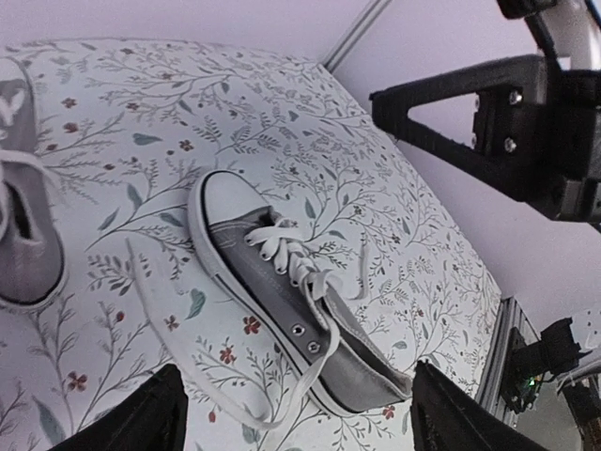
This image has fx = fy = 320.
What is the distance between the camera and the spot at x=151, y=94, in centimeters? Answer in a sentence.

From the lens, the spot at x=151, y=94 is about 34 centimeters away.

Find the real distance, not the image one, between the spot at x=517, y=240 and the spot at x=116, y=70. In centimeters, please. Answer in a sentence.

The actual distance between the spot at x=517, y=240 and the spot at x=116, y=70 is close to 80 centimeters.

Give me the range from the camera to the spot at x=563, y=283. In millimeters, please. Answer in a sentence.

From the viewpoint of this photo, the spot at x=563, y=283 is 547 millimeters away.

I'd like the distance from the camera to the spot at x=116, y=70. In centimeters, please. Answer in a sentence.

From the viewpoint of this photo, the spot at x=116, y=70 is 33 centimeters away.

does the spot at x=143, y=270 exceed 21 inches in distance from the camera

no

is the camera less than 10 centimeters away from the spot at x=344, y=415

no

